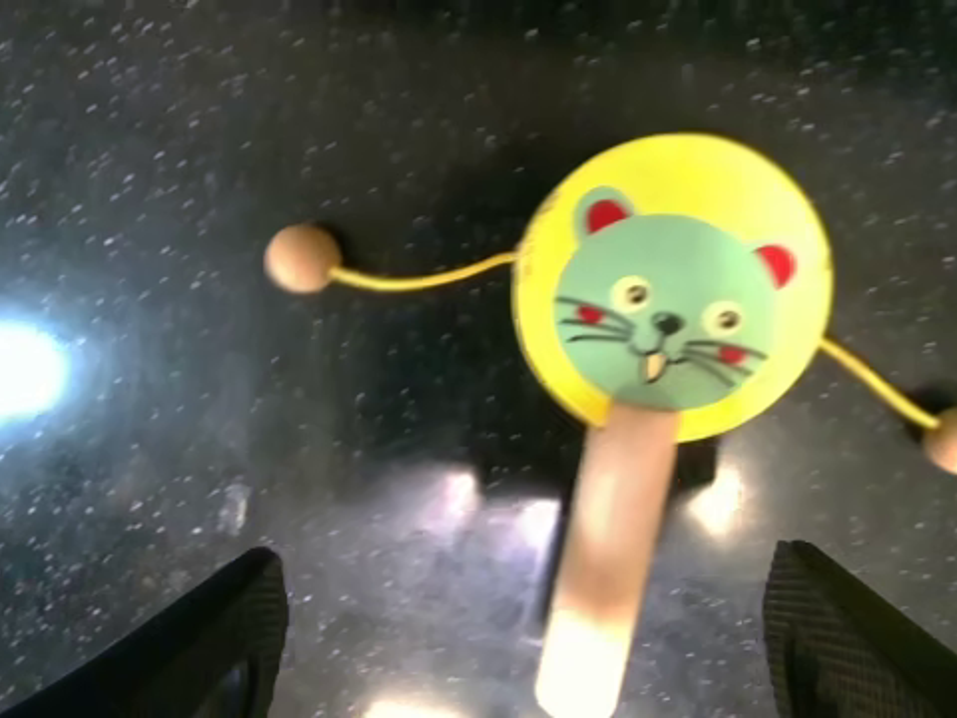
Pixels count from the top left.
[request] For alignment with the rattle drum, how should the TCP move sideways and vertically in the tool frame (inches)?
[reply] 1.1 inches to the right; 1.4 inches up
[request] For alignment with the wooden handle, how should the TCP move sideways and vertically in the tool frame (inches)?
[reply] 0.9 inches to the right; 0.4 inches down
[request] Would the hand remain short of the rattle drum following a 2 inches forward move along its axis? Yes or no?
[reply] No
